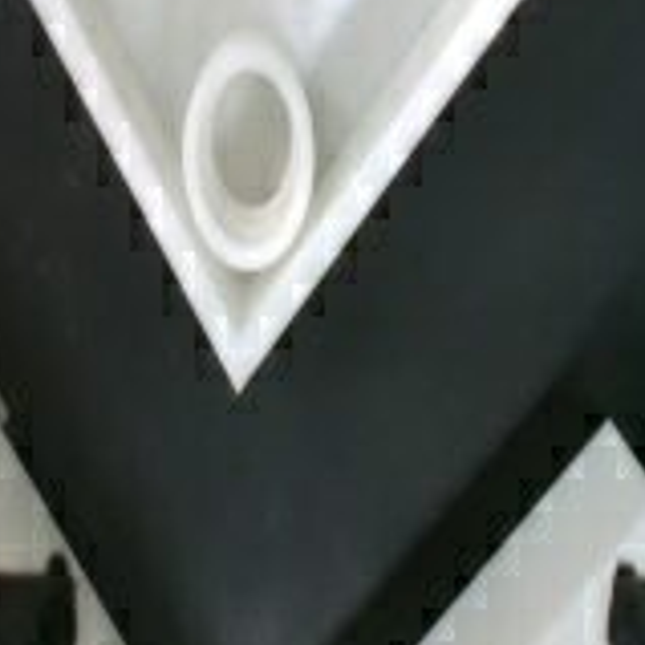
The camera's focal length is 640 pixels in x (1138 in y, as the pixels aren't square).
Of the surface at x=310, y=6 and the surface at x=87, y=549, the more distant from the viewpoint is the surface at x=87, y=549.
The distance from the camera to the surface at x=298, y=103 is 164 millimeters.
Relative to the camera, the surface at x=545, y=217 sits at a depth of 194 millimeters.
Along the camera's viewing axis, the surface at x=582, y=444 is 209 millimeters out.
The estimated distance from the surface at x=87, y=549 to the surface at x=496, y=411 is 132 millimeters.
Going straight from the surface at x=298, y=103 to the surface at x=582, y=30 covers 84 millimeters.
